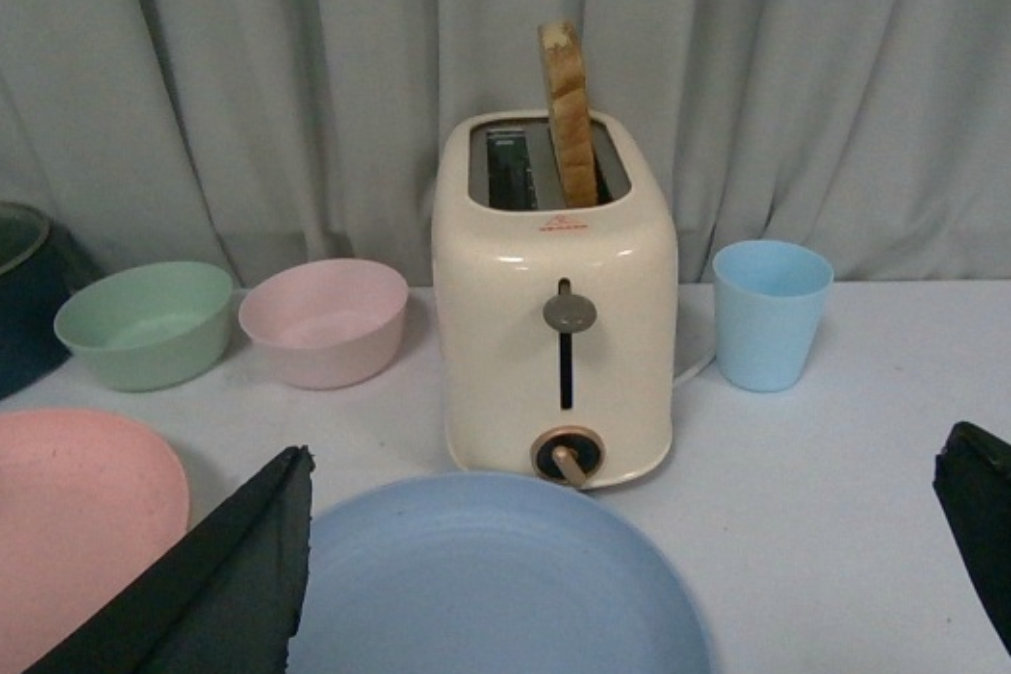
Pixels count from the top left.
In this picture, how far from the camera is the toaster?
359 millimetres.
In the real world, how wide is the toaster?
123 millimetres.
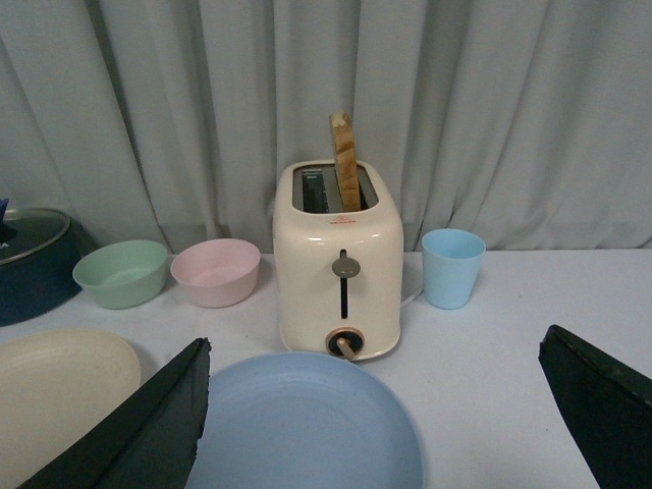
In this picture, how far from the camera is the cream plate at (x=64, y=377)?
423 millimetres.
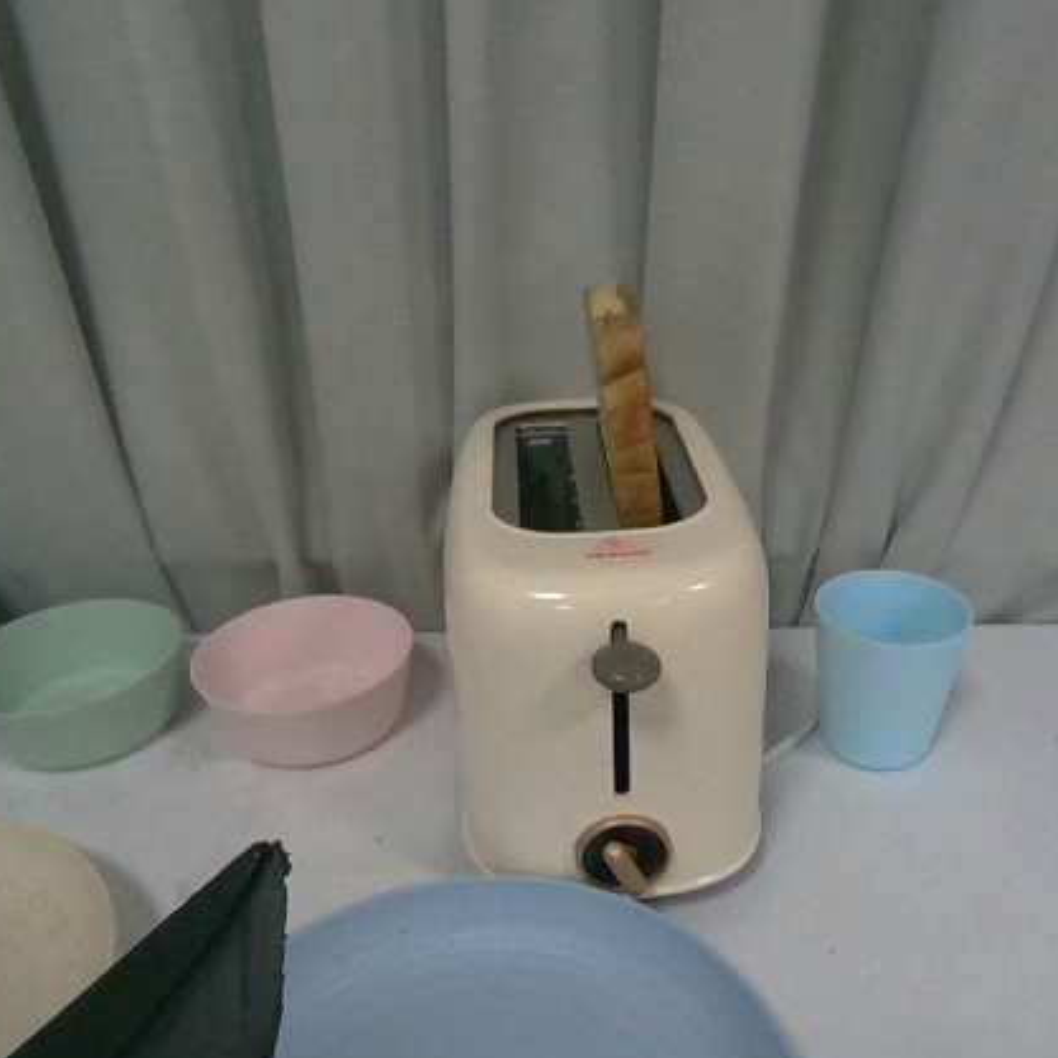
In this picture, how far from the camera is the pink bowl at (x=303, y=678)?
589 millimetres.
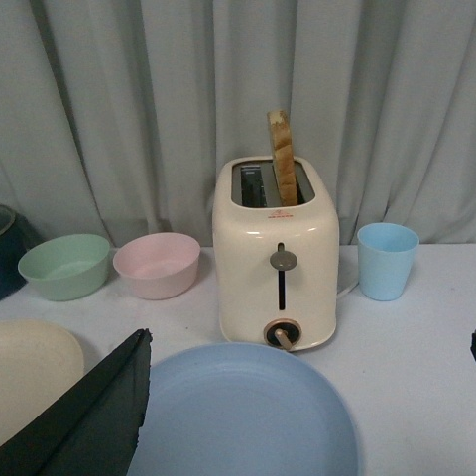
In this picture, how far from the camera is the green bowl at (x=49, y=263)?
568 millimetres.
